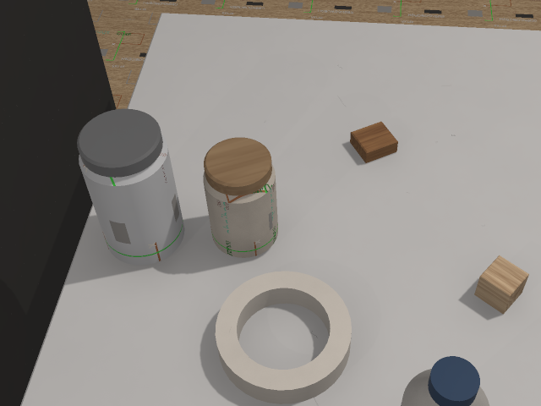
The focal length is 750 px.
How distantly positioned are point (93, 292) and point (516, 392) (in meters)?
0.366

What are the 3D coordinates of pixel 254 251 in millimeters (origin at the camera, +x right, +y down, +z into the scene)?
(-15, 44, 670)

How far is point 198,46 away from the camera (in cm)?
88.4

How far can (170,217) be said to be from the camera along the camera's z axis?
25.62 inches

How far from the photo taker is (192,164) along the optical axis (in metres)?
0.760

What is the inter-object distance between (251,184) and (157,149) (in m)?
0.080

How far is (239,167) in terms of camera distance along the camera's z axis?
24.26 inches

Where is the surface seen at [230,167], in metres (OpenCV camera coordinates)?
(-0.033, -0.030, 0.617)

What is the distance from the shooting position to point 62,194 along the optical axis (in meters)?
0.908

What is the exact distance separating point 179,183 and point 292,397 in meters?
0.259

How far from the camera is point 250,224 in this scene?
0.640 meters

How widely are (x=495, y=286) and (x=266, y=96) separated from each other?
1.105 feet

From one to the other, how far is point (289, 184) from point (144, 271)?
16.6 cm

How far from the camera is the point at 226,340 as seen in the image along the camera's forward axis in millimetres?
601

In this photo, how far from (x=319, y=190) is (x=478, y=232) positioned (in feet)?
0.512

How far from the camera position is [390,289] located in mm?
653

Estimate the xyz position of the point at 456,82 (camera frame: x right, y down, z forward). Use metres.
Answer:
(0.206, -0.134, 0.825)

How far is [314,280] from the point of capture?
63.4cm
